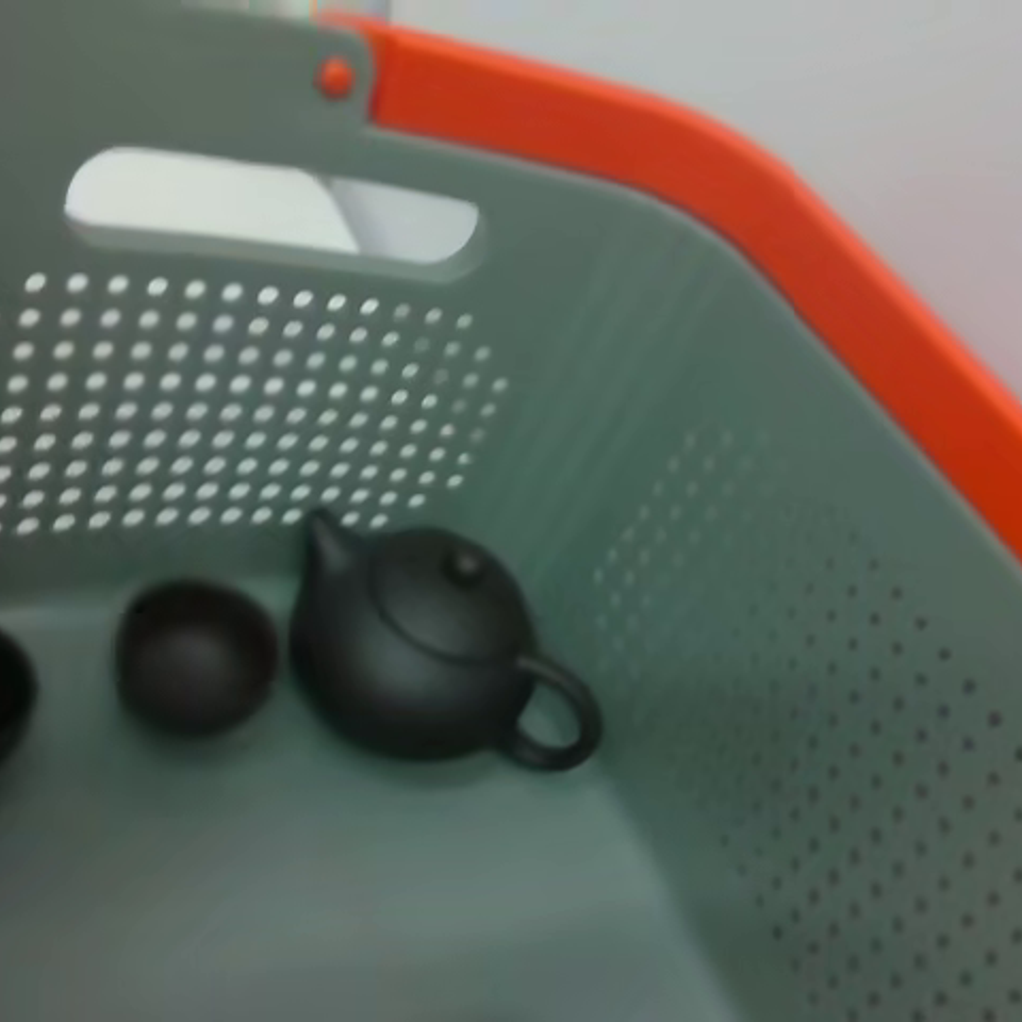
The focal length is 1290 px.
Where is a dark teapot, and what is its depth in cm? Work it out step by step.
Position in the image: (420, 661)
Endpoints: (434, 758), (468, 541)
Apparent span = √((468 − 434)² + (758 − 541)²) = 220 px
True span ≈ 7.2 cm
Distance = focal length × true span ÷ apparent span = 1290 × 7.2 ÷ 220 = 42.2 cm
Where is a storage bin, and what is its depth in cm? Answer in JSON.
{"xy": [888, 658], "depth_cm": 35.6}
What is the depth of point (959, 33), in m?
0.405
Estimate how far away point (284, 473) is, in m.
0.413
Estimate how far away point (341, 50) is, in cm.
30.9
